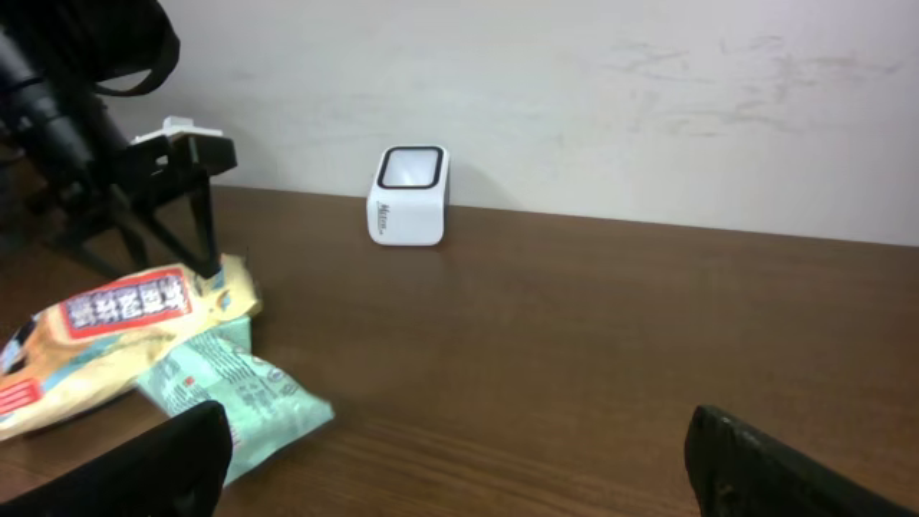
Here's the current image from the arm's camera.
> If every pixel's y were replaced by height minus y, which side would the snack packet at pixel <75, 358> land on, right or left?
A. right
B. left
B
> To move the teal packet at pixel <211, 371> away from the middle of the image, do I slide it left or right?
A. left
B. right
A
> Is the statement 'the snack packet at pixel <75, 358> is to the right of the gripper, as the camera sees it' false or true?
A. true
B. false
B
